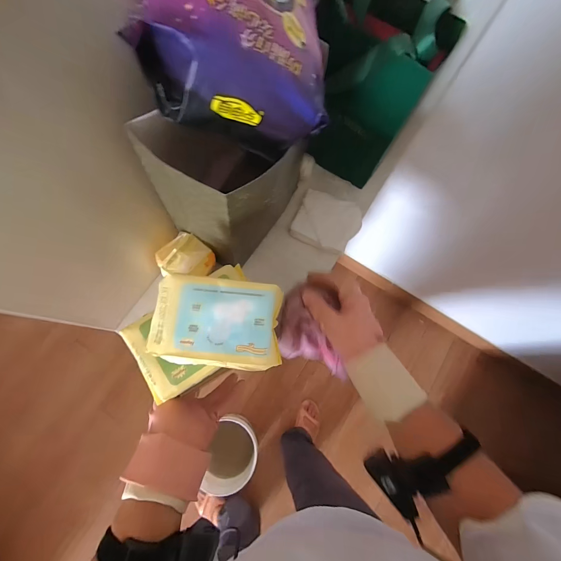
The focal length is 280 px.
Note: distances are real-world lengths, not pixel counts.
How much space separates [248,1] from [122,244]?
32.8 cm

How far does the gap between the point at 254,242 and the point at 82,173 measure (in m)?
0.240

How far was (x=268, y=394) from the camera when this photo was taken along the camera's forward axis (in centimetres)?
107.8

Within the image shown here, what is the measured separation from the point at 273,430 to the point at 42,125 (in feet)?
3.469

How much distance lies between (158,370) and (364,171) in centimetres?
46.5

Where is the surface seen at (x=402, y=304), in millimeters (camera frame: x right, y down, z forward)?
(499, 97, 1169)

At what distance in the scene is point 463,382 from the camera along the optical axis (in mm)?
1184

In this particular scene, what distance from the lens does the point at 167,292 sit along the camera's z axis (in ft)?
0.883

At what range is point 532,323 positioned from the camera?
1.132 metres

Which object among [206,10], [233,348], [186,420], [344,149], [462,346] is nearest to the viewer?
[206,10]

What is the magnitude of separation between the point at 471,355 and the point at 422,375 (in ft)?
0.691

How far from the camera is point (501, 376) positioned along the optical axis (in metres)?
1.134

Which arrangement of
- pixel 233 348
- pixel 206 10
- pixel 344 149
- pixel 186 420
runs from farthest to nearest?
pixel 344 149 → pixel 186 420 → pixel 233 348 → pixel 206 10

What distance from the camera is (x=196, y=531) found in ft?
0.929

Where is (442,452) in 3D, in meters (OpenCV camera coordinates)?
(0.170, 0.181, 0.299)

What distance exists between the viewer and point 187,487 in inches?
11.58

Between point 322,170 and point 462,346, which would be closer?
point 322,170

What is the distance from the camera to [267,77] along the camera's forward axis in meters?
0.213

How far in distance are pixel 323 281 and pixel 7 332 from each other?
4.494 ft

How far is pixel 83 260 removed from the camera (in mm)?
367

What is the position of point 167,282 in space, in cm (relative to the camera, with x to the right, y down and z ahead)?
(-10.8, 0.2, 27.1)

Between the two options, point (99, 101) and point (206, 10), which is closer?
point (206, 10)

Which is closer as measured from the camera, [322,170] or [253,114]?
[253,114]
